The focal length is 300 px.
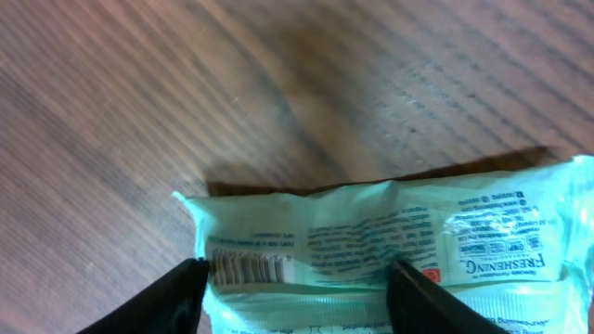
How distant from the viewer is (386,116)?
10.4 centimetres

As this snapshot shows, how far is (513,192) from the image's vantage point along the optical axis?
9.2 centimetres

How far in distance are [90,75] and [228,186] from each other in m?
0.066

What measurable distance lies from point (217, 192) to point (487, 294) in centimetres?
9.7

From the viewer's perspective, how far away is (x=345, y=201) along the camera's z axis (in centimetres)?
10.4

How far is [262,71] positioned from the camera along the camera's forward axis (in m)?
0.105

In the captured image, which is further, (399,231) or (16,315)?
(16,315)

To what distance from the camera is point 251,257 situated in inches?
3.90

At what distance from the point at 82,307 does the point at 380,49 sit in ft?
0.551

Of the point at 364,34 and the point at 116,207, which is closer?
the point at 364,34

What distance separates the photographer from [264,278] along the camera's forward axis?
0.097 m

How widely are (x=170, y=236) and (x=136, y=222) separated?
0.050 feet

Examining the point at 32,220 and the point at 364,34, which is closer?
the point at 364,34

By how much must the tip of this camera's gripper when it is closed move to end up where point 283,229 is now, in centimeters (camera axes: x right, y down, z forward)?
(-0.3, -1.3, 0.6)

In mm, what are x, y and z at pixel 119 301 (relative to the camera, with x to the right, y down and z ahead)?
(-79, 61, 134)

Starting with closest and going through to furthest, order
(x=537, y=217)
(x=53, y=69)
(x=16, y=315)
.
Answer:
1. (x=537, y=217)
2. (x=53, y=69)
3. (x=16, y=315)

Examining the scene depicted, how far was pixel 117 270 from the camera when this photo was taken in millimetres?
131

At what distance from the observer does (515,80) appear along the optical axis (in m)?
0.098

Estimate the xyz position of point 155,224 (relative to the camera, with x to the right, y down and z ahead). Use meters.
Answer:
(-0.057, 0.024, 0.123)

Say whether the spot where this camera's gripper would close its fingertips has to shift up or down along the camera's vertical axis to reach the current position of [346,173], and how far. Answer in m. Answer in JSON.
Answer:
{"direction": "up", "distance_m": 0.032}

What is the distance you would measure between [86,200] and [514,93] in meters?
0.166

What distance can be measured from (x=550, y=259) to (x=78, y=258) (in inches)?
7.00

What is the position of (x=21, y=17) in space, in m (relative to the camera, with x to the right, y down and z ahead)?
(-0.100, -0.055, 0.110)

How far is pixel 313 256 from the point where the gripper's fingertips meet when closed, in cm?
0.9

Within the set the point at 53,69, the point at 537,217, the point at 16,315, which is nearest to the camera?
the point at 537,217

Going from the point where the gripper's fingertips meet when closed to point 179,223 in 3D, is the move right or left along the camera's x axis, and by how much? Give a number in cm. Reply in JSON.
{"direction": "left", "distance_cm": 4.6}

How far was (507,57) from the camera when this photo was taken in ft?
0.316
